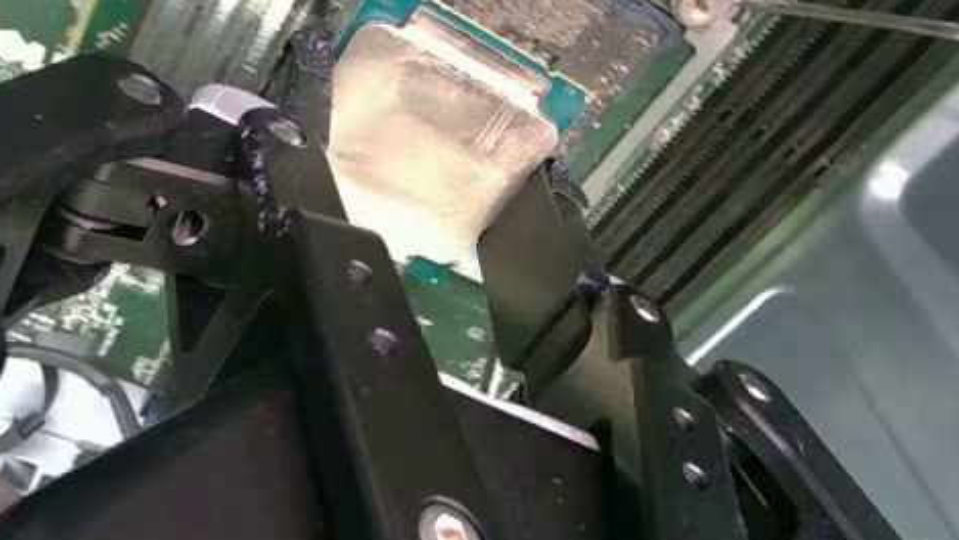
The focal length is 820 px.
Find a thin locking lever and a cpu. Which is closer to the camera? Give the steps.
Thin locking lever: pixel (884, 17), depth ≈ 16.5 cm
Cpu: pixel (436, 113), depth ≈ 14.3 cm
Compare the depths: 14.3 < 16.5
Closer: cpu
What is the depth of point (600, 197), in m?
0.202
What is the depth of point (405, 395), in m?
0.074
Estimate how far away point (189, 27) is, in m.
0.177
